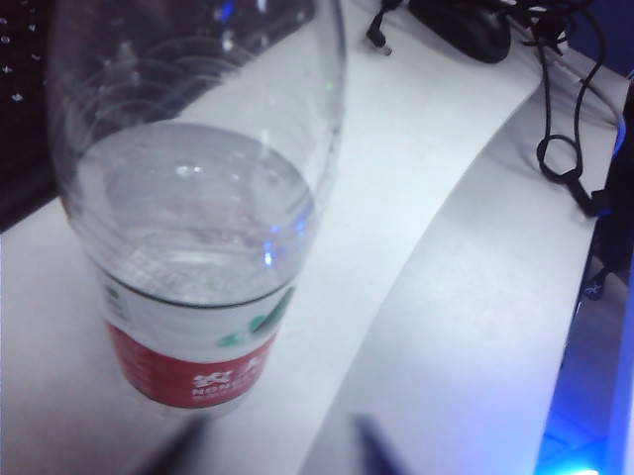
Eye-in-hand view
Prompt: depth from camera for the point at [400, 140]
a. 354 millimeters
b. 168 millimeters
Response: a.

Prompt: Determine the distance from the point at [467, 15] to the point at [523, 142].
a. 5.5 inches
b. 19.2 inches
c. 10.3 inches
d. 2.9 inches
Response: a.

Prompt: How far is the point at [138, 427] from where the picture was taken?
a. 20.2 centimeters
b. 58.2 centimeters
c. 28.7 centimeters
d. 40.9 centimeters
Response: a.

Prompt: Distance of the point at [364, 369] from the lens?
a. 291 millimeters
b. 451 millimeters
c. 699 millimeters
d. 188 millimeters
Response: a.

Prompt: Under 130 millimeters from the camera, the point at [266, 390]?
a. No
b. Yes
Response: a.

